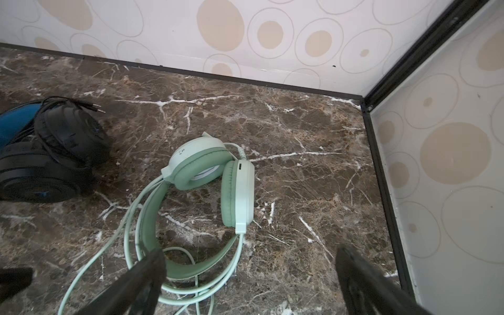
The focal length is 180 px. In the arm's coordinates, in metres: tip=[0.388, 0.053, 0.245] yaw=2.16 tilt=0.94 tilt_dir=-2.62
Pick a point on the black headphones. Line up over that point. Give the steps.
Black headphones: pixel (50, 156)
Where the gripper would land: (239, 252)
Error right in the image ≈ -0.269 m
Error up in the image ≈ 0.115 m
Image right, in the arm's axes = (cos(yaw), sin(yaw)) = (cos(2.16), sin(2.16)) = (-0.556, 0.831)
Image up, in the arm's axes = (-sin(yaw), cos(yaw)) = (-0.831, -0.556)
Move = error right * image right + error up * image up = -0.269 * (-0.556, 0.831) + 0.115 * (-0.831, -0.556) = (0.054, -0.287) m
Goal = tip + move = (0.388, 0.053) + (0.054, -0.287) = (0.442, -0.234) m
Length of the move = sqrt(0.054^2 + (-0.287)^2) = 0.292 m
Lined up before moving (within 0.02 m)? 0.292 >= 0.02, so no
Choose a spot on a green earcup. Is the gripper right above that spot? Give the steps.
Green earcup: pixel (228, 186)
Where the gripper would land: (239, 252)
Error right in the image ≈ -0.018 m
Error up in the image ≈ 0.079 m
Image right, in the arm's axes = (cos(yaw), sin(yaw)) = (cos(2.16), sin(2.16)) = (-0.556, 0.831)
Image up, in the arm's axes = (-sin(yaw), cos(yaw)) = (-0.831, -0.556)
Move = error right * image right + error up * image up = -0.018 * (-0.556, 0.831) + 0.079 * (-0.831, -0.556) = (-0.056, -0.059) m
Goal = tip + move = (0.388, 0.053) + (-0.056, -0.059) = (0.332, -0.006) m
Length of the move = sqrt((-0.056)^2 + (-0.059)^2) = 0.081 m
Lined up (within 0.02 m)? 0.081 >= 0.02, so no
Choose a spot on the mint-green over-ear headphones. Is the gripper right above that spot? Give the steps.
Mint-green over-ear headphones: pixel (202, 160)
Where the gripper would land: (239, 252)
Error right in the image ≈ -0.059 m
Error up in the image ≈ 0.115 m
Image right, in the arm's axes = (cos(yaw), sin(yaw)) = (cos(2.16), sin(2.16)) = (-0.556, 0.831)
Image up, in the arm's axes = (-sin(yaw), cos(yaw)) = (-0.831, -0.556)
Move = error right * image right + error up * image up = -0.059 * (-0.556, 0.831) + 0.115 * (-0.831, -0.556) = (-0.063, -0.113) m
Goal = tip + move = (0.388, 0.053) + (-0.063, -0.113) = (0.325, -0.060) m
Length of the move = sqrt((-0.063)^2 + (-0.113)^2) = 0.129 m
Lined up (within 0.02 m)? 0.129 >= 0.02, so no
